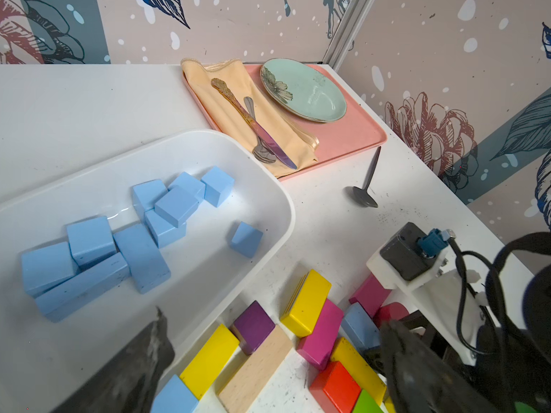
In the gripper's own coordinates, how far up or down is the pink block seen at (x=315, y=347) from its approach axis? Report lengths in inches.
5.8 down
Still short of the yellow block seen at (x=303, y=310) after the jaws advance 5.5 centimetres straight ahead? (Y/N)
Y
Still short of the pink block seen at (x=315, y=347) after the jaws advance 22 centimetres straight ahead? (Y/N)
N
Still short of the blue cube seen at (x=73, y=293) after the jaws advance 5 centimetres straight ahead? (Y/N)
Y
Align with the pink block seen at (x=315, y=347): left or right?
right
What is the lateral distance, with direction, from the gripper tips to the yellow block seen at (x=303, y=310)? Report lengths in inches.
1.2 right
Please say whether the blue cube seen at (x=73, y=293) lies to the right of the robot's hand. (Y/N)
N
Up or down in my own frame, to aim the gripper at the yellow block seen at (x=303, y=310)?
down
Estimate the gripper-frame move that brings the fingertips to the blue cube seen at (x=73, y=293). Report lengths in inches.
6.1 left / 2.4 down / 2.8 forward
